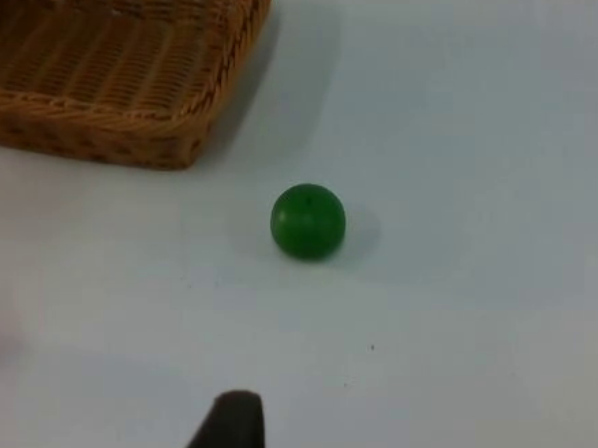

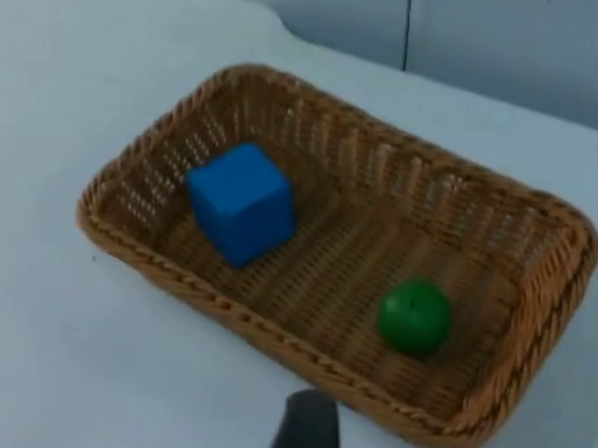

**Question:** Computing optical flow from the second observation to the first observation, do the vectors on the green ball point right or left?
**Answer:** Left

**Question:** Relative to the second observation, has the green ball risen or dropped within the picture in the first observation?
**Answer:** Risen

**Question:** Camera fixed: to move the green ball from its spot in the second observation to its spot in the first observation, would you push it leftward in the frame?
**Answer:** Yes

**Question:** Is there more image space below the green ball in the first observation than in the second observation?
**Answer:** Yes

